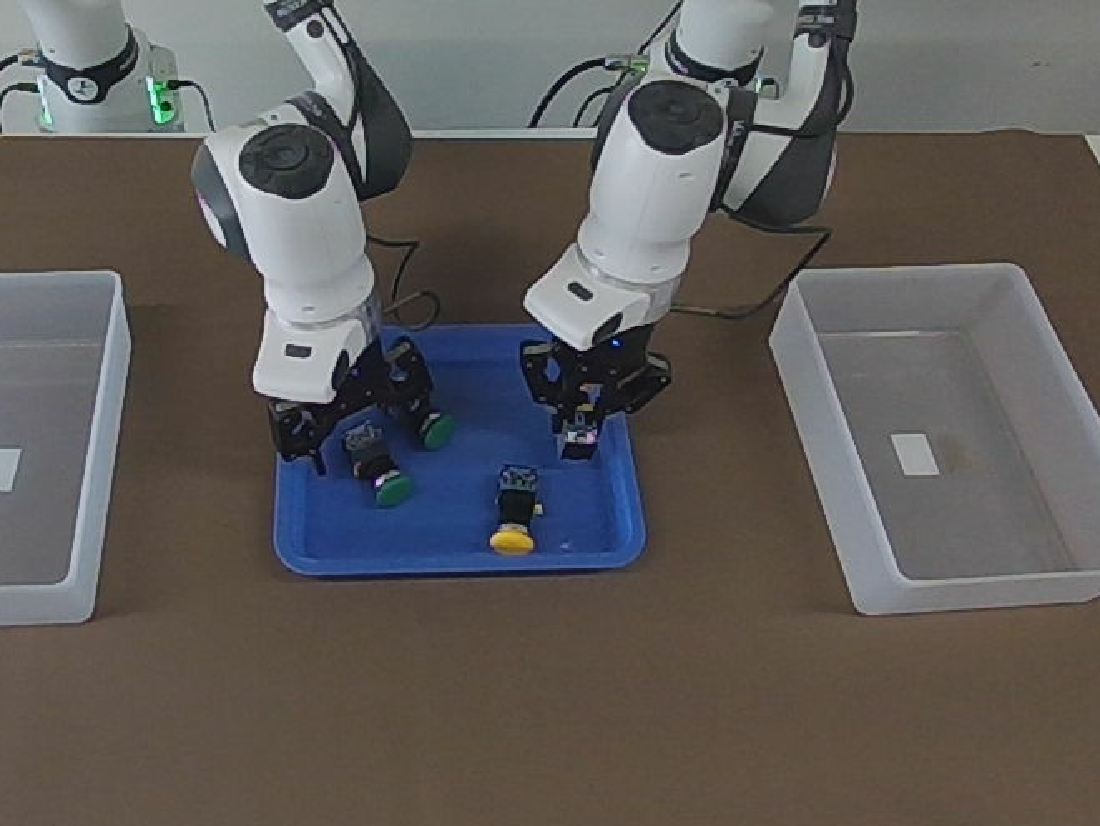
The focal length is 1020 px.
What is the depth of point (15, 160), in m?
1.210
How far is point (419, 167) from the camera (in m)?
1.217
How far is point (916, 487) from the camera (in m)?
0.975
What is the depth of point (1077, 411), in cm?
94.2
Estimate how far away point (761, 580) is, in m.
0.923
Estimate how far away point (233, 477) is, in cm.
97.3
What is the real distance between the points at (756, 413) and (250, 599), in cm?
52.8
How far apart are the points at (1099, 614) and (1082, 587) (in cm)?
2.7
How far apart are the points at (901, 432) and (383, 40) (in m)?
1.237
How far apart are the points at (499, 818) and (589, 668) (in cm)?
14.4
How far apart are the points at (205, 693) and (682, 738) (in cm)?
39.7
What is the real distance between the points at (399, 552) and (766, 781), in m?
0.355
